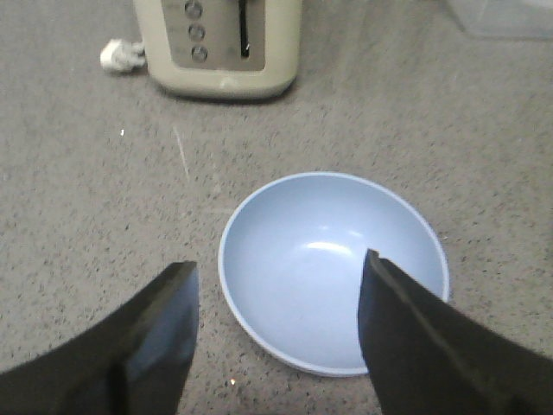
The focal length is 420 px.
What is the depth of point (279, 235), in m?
0.30
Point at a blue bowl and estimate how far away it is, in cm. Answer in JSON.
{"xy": [296, 239], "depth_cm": 30.6}
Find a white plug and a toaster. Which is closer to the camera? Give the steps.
White plug: at (122, 56), depth ~ 43.3 cm
Toaster: at (210, 47), depth ~ 37.0 cm
Comparison: 37.0 < 43.3
Closer to the camera: toaster
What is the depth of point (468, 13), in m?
0.52
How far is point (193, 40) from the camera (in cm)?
36.5
